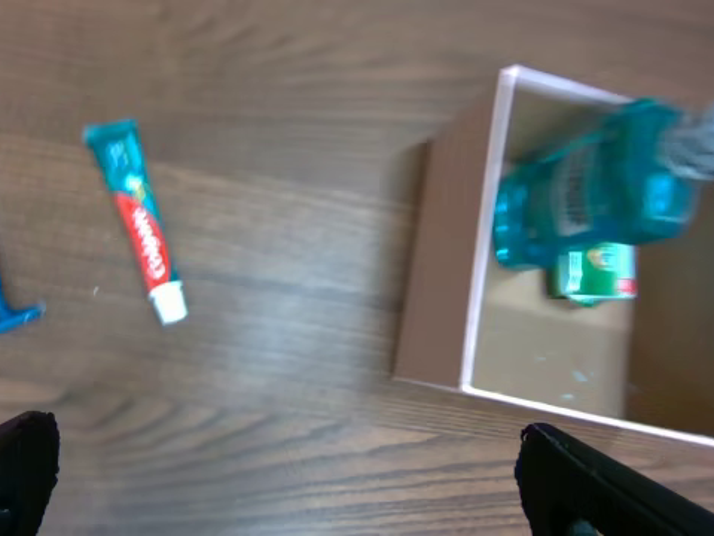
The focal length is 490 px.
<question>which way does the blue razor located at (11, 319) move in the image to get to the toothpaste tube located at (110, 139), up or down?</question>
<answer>Up</answer>
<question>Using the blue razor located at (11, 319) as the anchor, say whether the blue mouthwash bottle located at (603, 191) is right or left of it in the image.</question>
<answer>Right</answer>
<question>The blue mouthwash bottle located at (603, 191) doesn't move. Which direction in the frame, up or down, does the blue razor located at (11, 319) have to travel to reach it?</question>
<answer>Up</answer>
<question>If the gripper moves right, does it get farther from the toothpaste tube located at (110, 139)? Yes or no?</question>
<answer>Yes</answer>
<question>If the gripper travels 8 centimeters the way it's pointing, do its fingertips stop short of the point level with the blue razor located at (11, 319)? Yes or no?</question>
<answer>Yes</answer>
